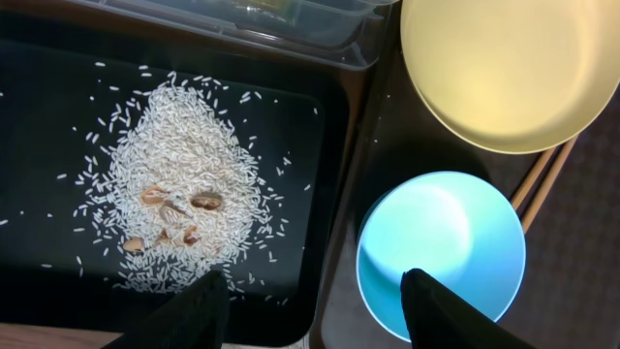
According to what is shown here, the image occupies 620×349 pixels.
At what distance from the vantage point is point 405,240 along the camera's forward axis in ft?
0.840

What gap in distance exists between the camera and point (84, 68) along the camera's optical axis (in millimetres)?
223

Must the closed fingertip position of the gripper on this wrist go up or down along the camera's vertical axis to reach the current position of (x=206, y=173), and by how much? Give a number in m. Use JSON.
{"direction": "up", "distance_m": 0.036}

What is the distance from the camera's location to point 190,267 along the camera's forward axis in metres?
0.239

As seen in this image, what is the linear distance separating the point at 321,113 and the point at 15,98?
0.218 meters

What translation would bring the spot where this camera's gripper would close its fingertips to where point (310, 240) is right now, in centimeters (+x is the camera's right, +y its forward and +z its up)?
(-0.1, 15.2, -1.8)

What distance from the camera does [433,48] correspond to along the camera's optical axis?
246 millimetres

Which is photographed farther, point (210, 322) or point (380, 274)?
point (380, 274)

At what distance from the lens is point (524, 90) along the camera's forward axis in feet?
0.842

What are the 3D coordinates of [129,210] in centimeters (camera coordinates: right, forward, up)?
(-13.6, 23.1, -2.6)

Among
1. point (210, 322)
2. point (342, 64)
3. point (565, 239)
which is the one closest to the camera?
point (210, 322)

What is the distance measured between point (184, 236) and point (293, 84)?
0.139m

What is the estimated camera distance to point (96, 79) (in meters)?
0.224

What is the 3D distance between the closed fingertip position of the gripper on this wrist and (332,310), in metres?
0.176

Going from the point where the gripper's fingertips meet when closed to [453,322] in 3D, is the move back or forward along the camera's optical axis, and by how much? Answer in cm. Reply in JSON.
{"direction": "back", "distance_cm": 3.2}

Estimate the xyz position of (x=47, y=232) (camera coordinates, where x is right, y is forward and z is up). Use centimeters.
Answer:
(-19.3, 22.7, -4.1)

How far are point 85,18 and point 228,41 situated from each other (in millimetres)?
98

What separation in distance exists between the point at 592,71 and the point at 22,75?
0.434 meters

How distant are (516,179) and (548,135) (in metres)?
0.042

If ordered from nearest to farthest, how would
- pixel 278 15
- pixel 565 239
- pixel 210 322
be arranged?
pixel 210 322, pixel 278 15, pixel 565 239

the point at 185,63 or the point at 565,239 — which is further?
the point at 565,239

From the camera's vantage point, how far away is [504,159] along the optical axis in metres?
0.262

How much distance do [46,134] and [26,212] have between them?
59 millimetres

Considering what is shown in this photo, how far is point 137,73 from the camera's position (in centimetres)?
22.7

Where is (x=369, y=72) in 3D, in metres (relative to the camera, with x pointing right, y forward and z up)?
(0.045, 0.245, 0.081)

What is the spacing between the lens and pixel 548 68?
257mm
